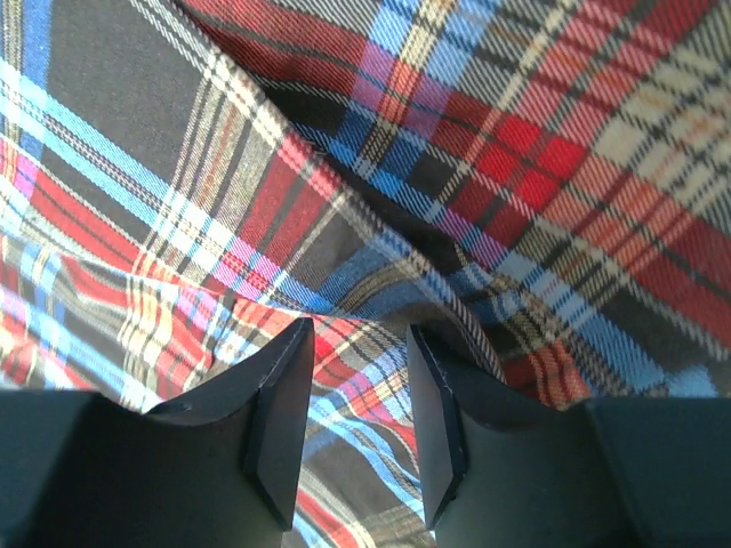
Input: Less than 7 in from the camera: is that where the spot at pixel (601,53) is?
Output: Yes.
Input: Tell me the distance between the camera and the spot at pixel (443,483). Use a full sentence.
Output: The camera sees the spot at pixel (443,483) at a depth of 3.1 in.
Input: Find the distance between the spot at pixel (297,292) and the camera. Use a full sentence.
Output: From where the picture was taken, the spot at pixel (297,292) is about 5.6 in away.
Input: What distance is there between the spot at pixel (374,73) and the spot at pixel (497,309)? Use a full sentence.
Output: A straight line from the spot at pixel (374,73) to the spot at pixel (497,309) would be 2.8 in long.
